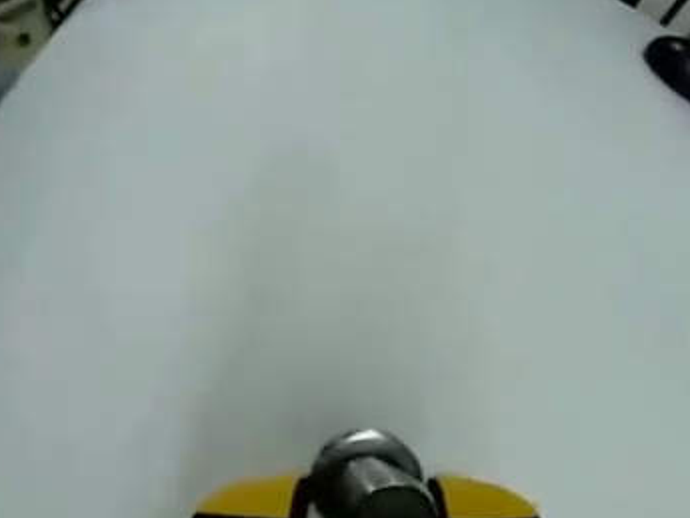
Depth of the spot at pixel [45, 149] from the viewer (cm)? Answer in JSON.
Answer:
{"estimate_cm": 17.3}
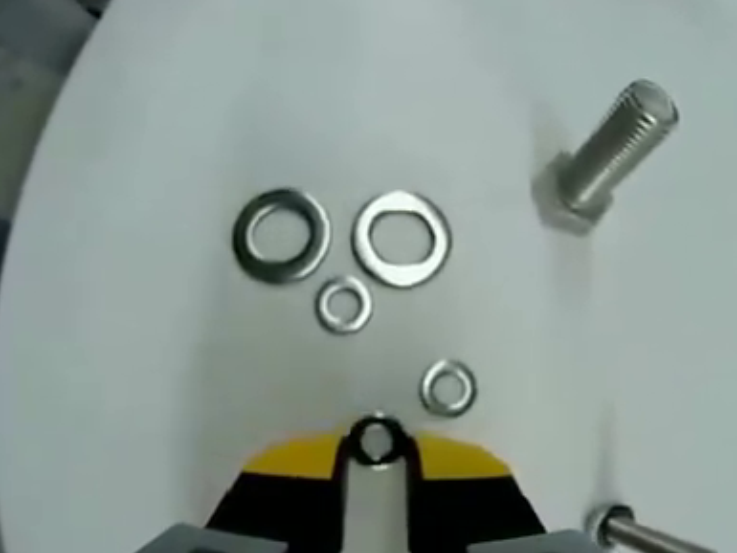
Depth of the spot at pixel [35, 188] from the viewer (cm)? Answer in JSON.
Answer:
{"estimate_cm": 14.8}
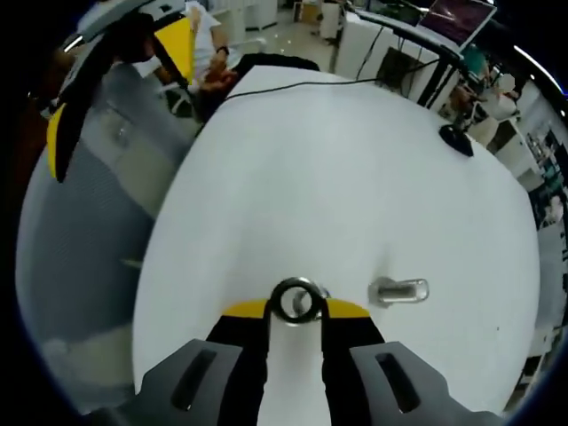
Depth of the spot at pixel [406, 93] from the viewer (cm)? Answer in JSON.
Answer:
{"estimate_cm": 137.8}
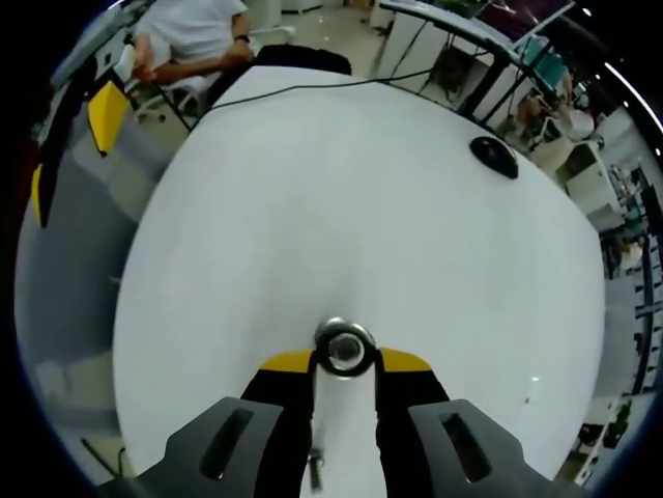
Depth of the spot at pixel [394, 270] from the viewer (cm)? Answer in JSON.
Answer:
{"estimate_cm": 20.9}
